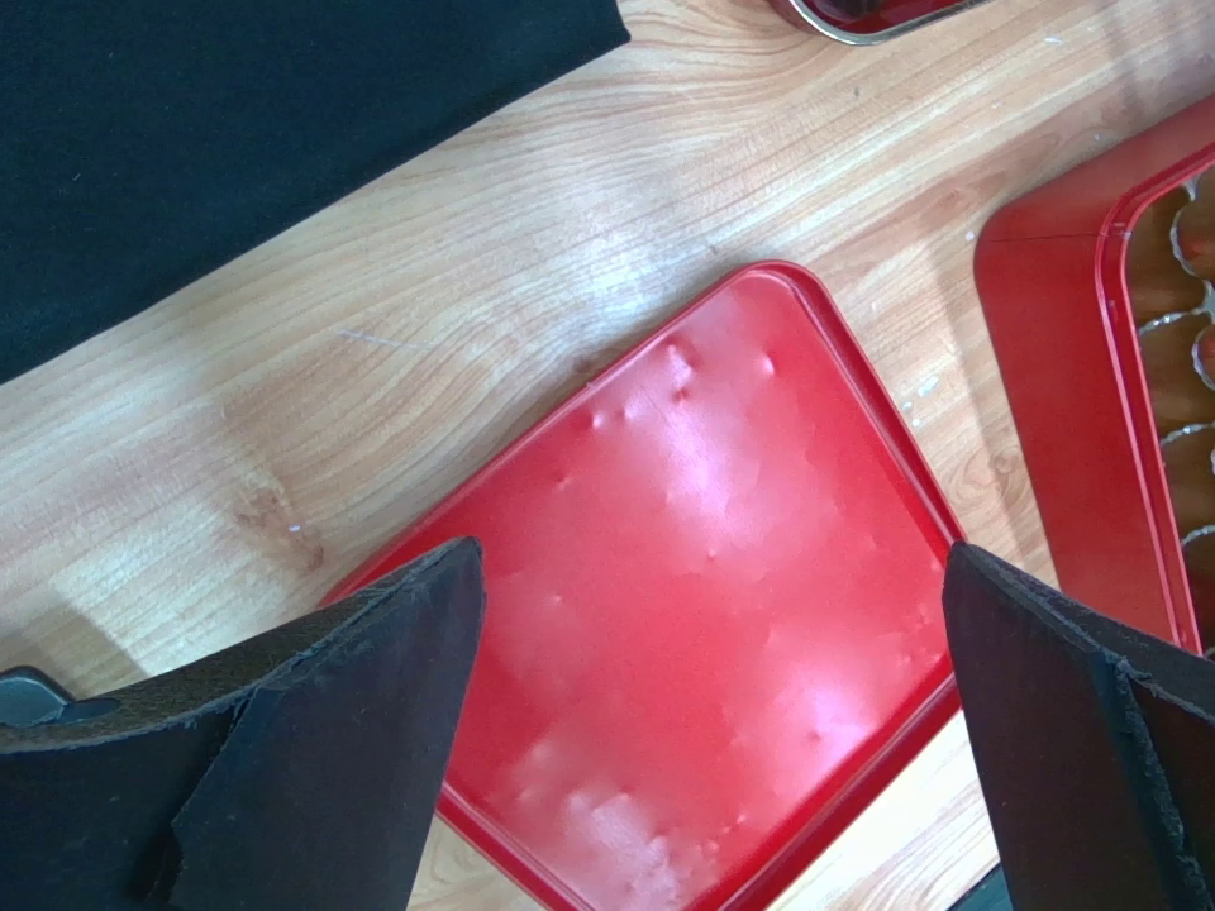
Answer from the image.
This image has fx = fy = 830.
The actual distance between the red box at (1135, 415) and the red lid at (713, 526) is close to 5.5 inches.
The distance between the lens and the red lid at (713, 526) is 10.4 inches.
The real width of the red lid at (713, 526) is roughly 7.5 inches.
